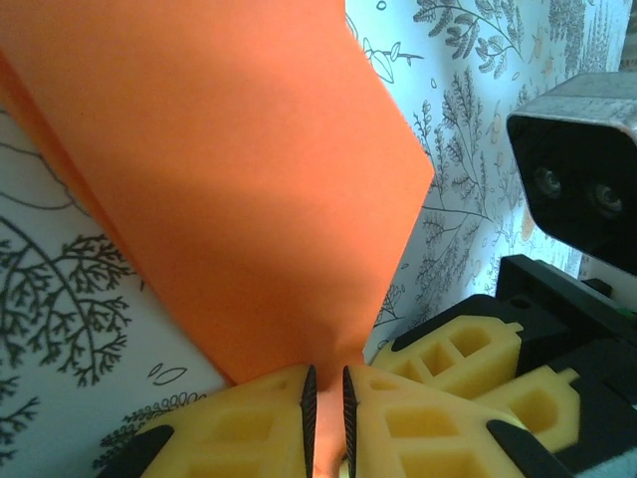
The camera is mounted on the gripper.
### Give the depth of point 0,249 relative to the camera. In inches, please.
About 1.9 in.

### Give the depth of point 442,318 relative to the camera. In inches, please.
About 5.1 in.

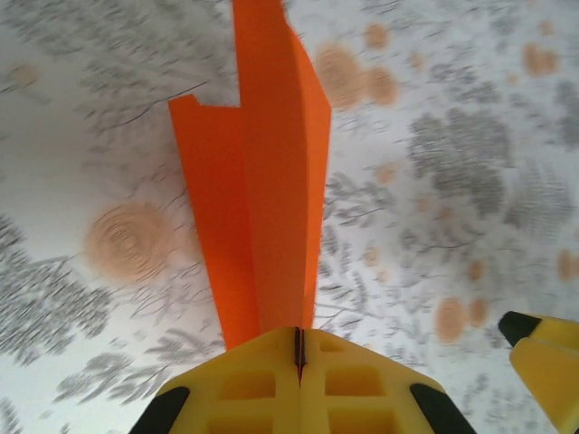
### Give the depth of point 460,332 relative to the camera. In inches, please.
About 12.1 in.

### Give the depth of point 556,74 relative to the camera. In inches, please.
About 16.4 in.

